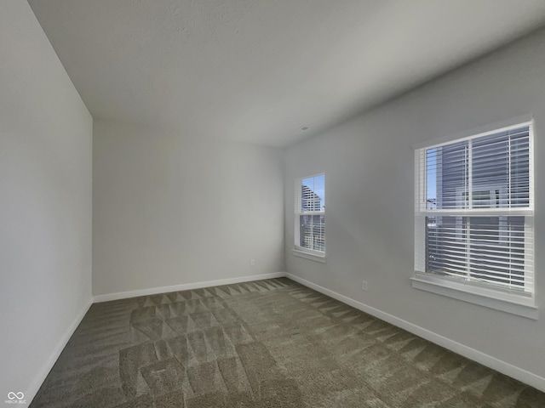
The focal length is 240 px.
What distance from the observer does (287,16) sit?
5.49 feet

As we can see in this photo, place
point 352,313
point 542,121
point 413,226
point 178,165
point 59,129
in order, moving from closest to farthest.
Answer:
point 542,121, point 59,129, point 413,226, point 352,313, point 178,165

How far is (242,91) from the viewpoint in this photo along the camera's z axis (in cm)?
270

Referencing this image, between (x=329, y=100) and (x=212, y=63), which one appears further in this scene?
(x=329, y=100)

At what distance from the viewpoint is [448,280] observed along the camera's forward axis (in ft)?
7.69

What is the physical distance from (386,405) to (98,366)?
2.25m

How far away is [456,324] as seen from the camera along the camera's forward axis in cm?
221

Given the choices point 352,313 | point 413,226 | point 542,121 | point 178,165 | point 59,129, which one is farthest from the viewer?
point 178,165

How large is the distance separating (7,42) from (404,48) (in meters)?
2.69

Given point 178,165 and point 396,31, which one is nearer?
point 396,31

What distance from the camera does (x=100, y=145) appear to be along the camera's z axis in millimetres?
3547

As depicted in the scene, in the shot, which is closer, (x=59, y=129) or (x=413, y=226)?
(x=59, y=129)

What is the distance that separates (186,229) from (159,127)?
1.72 meters

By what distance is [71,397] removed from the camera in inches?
66.4

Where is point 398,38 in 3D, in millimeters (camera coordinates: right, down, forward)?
(966, -1274, 1862)

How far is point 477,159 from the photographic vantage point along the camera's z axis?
7.14 ft

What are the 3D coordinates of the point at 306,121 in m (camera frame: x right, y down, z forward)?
(0.50, -1.22, 3.59)

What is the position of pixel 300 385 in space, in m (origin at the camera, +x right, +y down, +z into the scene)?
(0.21, 1.36, 1.81)

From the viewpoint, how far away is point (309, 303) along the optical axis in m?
3.45

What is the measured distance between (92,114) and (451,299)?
4831 millimetres

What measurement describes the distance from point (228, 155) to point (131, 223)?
195 cm

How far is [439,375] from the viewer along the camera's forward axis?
1.92 m

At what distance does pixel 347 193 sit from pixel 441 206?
1.23m
